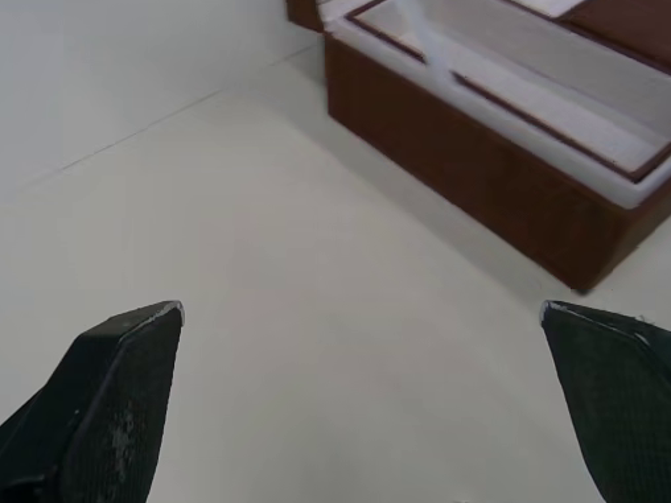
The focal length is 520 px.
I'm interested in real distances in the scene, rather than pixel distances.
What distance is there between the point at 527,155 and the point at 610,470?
0.493ft

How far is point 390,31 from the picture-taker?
0.851 feet

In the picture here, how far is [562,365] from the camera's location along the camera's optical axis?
0.09m

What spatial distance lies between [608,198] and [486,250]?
0.06 metres

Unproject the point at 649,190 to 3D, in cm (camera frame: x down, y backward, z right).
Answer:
(-2.1, -18.5, 11.0)

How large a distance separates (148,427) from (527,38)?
0.24 meters

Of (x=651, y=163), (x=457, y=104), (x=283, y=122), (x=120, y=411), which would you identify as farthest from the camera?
(x=283, y=122)

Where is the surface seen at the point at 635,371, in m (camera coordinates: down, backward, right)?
(0.017, -0.073, 0.042)

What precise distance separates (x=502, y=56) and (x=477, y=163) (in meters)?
0.07

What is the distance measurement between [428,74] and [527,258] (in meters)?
0.09

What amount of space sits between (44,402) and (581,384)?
3.18 inches

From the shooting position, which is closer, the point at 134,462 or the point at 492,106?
the point at 134,462

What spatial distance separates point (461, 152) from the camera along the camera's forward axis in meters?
0.23

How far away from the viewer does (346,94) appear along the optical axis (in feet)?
0.91

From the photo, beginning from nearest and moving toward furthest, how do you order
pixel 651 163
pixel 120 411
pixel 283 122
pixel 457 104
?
pixel 120 411 → pixel 651 163 → pixel 457 104 → pixel 283 122

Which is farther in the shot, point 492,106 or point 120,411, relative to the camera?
point 492,106

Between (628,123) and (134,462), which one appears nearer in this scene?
(134,462)

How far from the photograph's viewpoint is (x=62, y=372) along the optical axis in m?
0.07

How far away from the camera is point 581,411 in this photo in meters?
0.09

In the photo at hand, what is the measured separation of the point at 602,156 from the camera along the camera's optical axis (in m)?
0.19

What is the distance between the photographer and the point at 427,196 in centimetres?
26.3

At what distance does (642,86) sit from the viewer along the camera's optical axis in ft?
0.72

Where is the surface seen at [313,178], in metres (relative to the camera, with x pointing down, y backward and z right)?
(-0.038, -0.276, -0.012)
